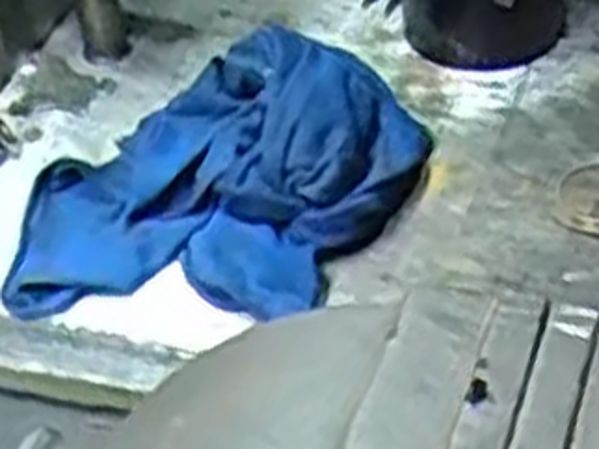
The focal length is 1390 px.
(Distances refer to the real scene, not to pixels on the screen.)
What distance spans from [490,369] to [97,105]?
60.9 cm

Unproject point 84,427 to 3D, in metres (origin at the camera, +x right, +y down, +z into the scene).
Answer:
(-0.116, 0.110, 0.781)

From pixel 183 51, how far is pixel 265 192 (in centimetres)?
24.0

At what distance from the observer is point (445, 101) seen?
940 mm

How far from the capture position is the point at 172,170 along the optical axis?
2.724 ft

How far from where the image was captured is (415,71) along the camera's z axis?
968 mm

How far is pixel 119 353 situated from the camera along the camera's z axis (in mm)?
787

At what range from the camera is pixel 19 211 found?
869 mm

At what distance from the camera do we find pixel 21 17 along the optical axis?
0.972m

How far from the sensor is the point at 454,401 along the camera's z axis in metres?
0.401

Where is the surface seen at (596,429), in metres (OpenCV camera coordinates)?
(0.083, 0.057, 0.387)

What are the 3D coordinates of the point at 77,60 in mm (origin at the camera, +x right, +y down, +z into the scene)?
(-158, -117, 1007)

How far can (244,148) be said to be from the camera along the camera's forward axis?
0.818m

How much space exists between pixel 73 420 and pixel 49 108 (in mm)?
266

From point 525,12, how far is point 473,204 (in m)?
0.174

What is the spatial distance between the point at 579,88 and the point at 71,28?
14.44 inches

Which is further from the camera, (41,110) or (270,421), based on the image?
(41,110)

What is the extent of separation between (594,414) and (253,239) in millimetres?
439

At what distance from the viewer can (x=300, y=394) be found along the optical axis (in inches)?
16.64
